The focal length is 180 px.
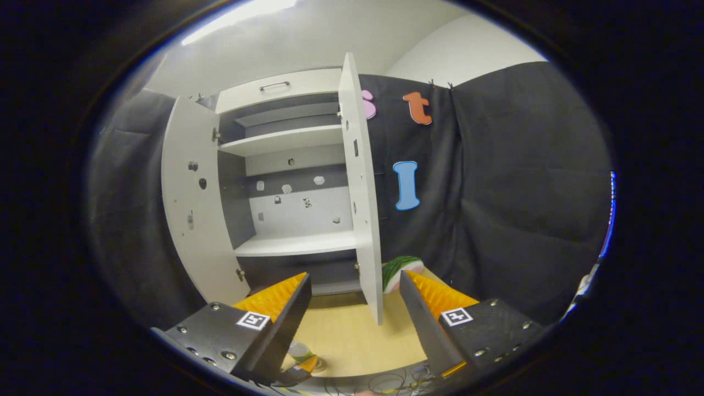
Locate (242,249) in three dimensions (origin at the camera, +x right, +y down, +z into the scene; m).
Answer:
(-0.443, 0.214, 0.584)

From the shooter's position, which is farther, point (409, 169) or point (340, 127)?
point (409, 169)

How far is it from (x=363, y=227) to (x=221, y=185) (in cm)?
54.3

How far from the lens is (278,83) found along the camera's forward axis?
18.44 inches

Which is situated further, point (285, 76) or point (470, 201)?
point (470, 201)

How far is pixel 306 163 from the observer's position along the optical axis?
2.694ft

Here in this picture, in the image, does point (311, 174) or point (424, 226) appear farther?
point (424, 226)

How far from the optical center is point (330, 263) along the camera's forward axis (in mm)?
885

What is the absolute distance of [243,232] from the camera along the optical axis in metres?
0.67

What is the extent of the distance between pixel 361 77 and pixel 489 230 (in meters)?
1.34

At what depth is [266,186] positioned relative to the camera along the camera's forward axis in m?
0.80

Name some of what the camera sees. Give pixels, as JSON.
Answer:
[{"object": "bottle", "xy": [301, 352]}]

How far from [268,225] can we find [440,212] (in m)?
1.03

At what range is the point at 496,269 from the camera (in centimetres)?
76.6

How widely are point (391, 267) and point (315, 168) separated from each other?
660 millimetres

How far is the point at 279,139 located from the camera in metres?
0.58

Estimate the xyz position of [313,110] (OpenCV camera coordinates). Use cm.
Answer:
(-17.5, -46.5, 67.4)

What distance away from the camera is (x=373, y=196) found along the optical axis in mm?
317
